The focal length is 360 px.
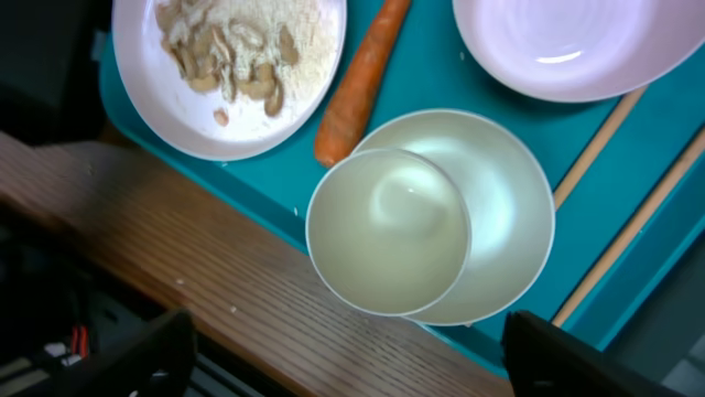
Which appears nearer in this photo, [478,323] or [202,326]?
[478,323]

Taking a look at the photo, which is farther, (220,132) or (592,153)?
(220,132)

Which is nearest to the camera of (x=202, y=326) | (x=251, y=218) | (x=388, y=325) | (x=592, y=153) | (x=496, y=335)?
(x=592, y=153)

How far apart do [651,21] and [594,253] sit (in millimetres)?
131

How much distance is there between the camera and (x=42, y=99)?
0.33m

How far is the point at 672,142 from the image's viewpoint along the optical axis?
20.0cm

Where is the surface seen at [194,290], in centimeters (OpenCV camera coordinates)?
(-13.3, 8.1, 30.6)

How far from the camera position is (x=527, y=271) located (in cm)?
18.8

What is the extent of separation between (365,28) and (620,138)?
6.75 inches

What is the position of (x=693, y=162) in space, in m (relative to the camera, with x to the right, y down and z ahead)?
(0.192, -0.019, 0.198)

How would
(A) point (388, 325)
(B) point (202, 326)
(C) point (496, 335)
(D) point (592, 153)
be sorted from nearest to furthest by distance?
(D) point (592, 153) → (C) point (496, 335) → (A) point (388, 325) → (B) point (202, 326)

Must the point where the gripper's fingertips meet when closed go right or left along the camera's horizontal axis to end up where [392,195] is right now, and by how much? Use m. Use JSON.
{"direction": "right", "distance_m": 0.023}

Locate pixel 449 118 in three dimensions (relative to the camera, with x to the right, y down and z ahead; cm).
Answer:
(5.4, -4.2, 19.1)

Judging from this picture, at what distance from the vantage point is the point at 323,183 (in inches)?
6.59

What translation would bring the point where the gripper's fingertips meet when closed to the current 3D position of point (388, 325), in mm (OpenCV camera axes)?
(29, 60, 167)

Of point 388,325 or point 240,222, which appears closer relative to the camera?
point 388,325

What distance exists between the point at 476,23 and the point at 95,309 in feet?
1.20

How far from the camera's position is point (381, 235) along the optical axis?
0.19 meters

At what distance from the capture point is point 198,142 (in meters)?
0.27

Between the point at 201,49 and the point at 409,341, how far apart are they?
259 mm

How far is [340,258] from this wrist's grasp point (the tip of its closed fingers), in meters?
0.09

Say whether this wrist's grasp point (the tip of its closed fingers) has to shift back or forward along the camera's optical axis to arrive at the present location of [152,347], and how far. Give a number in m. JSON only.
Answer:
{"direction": "back", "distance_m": 0.020}

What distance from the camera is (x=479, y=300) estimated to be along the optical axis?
0.657 feet

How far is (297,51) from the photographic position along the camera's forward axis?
24.7 cm

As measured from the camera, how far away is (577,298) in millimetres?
219

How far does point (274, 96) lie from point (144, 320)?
0.691ft

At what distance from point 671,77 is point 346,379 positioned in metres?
0.29
